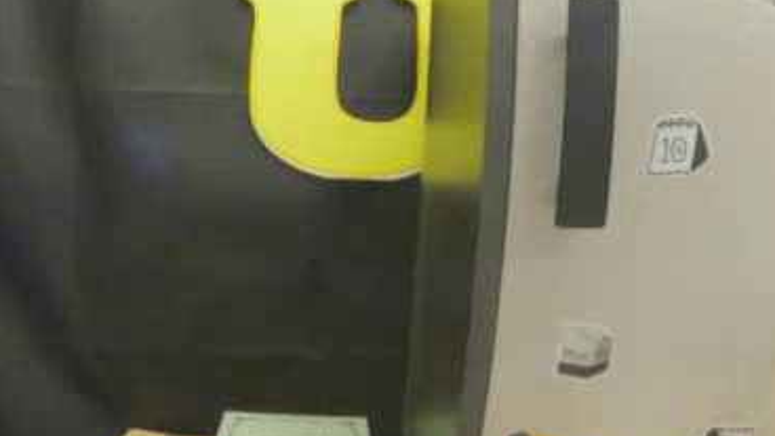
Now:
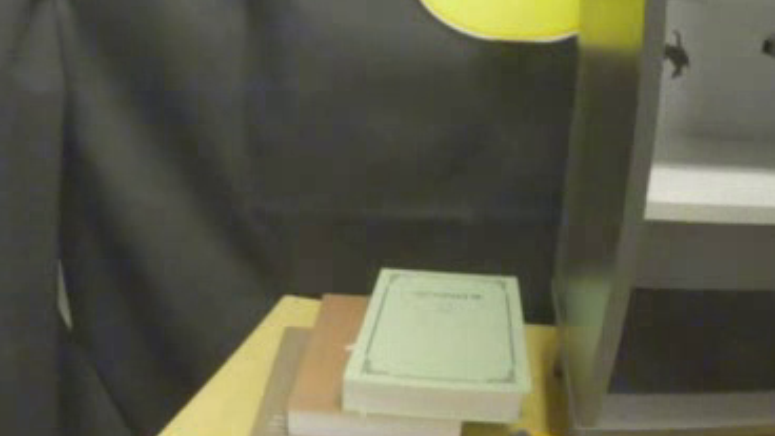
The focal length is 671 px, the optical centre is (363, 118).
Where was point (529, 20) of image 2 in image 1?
[371, 157]
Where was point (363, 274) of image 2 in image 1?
[206, 413]
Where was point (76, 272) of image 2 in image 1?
out of view
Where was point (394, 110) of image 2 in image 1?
[230, 247]
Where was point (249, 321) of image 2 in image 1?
out of view
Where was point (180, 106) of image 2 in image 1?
[10, 236]
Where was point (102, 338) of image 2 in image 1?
out of view
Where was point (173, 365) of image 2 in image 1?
out of view
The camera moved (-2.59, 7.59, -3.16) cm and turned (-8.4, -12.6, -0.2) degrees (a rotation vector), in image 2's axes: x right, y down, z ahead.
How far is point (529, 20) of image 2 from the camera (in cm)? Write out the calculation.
Same point in image 1: (371, 157)
Lens distortion: too large to triangulate
Depth ~ 87.4 cm
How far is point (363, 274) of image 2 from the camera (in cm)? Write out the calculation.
Same point in image 1: (206, 413)
Lens distortion: too large to triangulate
Depth ~ 98.0 cm
